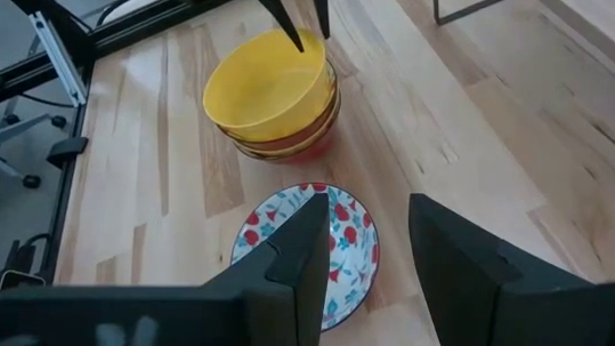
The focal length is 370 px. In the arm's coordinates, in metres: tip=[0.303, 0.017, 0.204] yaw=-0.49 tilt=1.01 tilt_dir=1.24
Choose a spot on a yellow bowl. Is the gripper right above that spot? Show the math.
Yellow bowl: pixel (269, 83)
Spot straight below the gripper: (419, 334)
Gap right in the picture: about -0.120 m
Gap up in the picture: about 0.226 m
Picture right, in the arm's axes = (cos(yaw), sin(yaw)) = (cos(-0.49), sin(-0.49)) = (0.882, -0.471)
Picture up, in the arm's axes = (-sin(yaw), cos(yaw)) = (0.471, 0.882)
Move = gap right * picture right + gap up * picture up = -0.120 * (0.882, -0.471) + 0.226 * (0.471, 0.882) = (0.001, 0.256) m
New position = tip + move = (0.303, 0.017) + (0.001, 0.256) = (0.304, 0.273) m
Length of the move = sqrt(0.001^2 + 0.256^2) = 0.256 m
Lined up (within 0.02 m)? 0.256 >= 0.02, so no
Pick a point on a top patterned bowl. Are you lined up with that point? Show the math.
Top patterned bowl: pixel (353, 233)
Spot straight below the gripper: (419, 334)
Gap right in the picture: about -0.044 m
Gap up in the picture: about 0.074 m
Picture right, in the arm's axes = (cos(yaw), sin(yaw)) = (cos(-0.49), sin(-0.49)) = (0.882, -0.471)
Picture up, in the arm's axes = (-sin(yaw), cos(yaw)) = (0.471, 0.882)
Move = gap right * picture right + gap up * picture up = -0.044 * (0.882, -0.471) + 0.074 * (0.471, 0.882) = (-0.004, 0.086) m
New position = tip + move = (0.303, 0.017) + (-0.004, 0.086) = (0.299, 0.103) m
Length of the move = sqrt((-0.004)^2 + 0.086^2) = 0.086 m
Lined up (within 0.02 m)? 0.086 >= 0.02, so no
